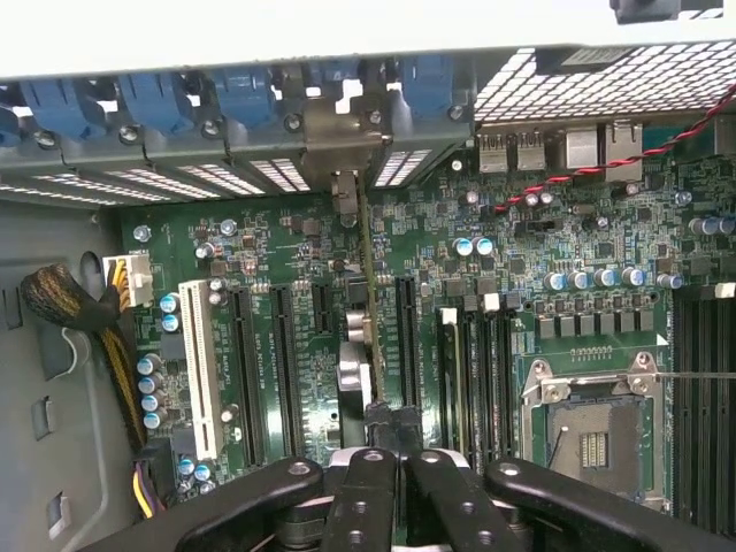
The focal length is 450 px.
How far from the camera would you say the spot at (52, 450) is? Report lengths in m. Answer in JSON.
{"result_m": 0.171}
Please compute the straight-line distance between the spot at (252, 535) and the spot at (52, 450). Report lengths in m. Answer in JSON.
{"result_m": 0.128}
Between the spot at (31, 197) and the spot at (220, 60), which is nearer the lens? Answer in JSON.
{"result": "spot at (220, 60)"}
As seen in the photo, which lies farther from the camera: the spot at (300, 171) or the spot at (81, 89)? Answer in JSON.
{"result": "spot at (300, 171)"}
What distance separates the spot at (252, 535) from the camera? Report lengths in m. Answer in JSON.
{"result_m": 0.089}
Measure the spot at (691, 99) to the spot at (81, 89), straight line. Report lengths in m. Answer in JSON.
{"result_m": 0.206}
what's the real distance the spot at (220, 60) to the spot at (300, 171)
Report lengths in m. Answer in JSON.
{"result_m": 0.081}
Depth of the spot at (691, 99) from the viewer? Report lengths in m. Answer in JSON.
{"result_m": 0.174}
